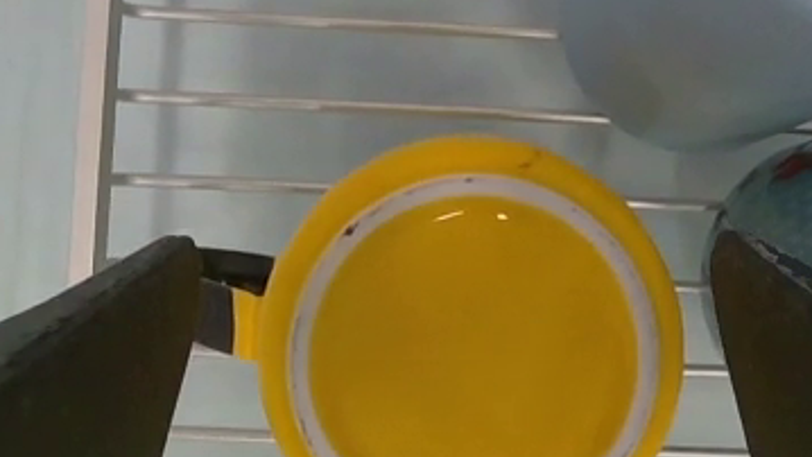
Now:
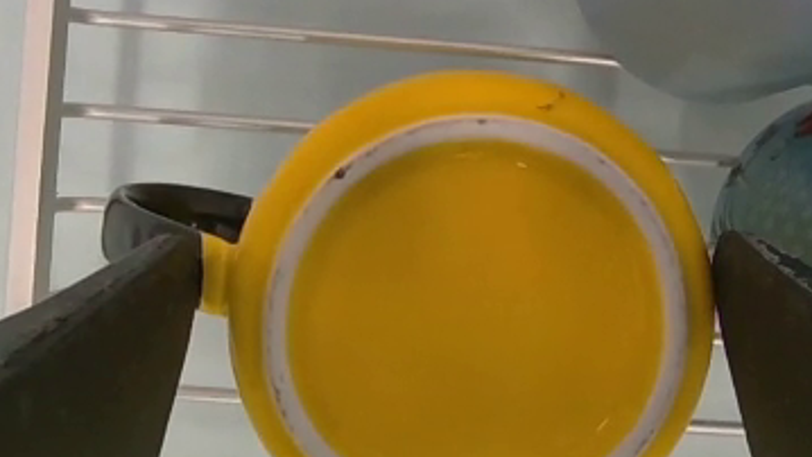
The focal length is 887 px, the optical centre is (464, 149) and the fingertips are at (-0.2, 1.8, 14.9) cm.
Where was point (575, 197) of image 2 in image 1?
[553, 243]
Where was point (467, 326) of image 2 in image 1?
[468, 354]
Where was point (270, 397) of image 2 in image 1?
[296, 428]
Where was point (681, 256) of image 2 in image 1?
[650, 289]
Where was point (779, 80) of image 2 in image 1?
[753, 131]
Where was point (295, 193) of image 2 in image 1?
[311, 249]
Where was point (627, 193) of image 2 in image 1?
[597, 237]
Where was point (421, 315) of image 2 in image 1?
[430, 346]
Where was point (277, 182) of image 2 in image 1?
[296, 240]
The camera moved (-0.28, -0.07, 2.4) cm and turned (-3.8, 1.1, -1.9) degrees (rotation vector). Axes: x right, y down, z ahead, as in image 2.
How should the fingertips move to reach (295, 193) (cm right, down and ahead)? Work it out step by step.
Match in image 1: (311, 249)
Lens distortion: too large to triangulate
Depth by eye ~ 14.1 cm
Right of the camera = (x - centre x) * depth / focal length = (295 - 464) * 14.1 / 887 = -2.7 cm
Down from the camera = (y - centre y) * depth / focal length = (193 - 149) * 14.1 / 887 = 0.7 cm
Offset = (right, down, depth) - fingertips = (-2.7, 0.7, 14.1) - (-0.2, 1.8, 14.9) = (-2.5, -1.1, -0.8) cm
Would the fingertips close on that exact spot? maybe
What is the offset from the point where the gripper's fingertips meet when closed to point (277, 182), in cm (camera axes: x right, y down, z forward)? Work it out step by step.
Match in image 1: (296, 240)
Lens distortion: small
With the camera's turn undone = (296, 240) rotated by (3.8, -1.1, 1.9) degrees = (277, 175)
Shift in y = 175 - 182 = -7 px, too small to triangulate
Depth by eye ~ 14.4 cm
Right of the camera = (x - centre x) * depth / focal length = (277 - 464) * 14.4 / 887 = -3.0 cm
Down from the camera = (y - centre y) * depth / focal length = (182 - 149) * 14.4 / 887 = 0.5 cm
Offset = (right, down, depth) - fingertips = (-3.0, 0.5, 14.4) - (-0.2, 1.8, 14.9) = (-2.8, -1.3, -0.5) cm
Would the fingertips close on that exact spot? maybe
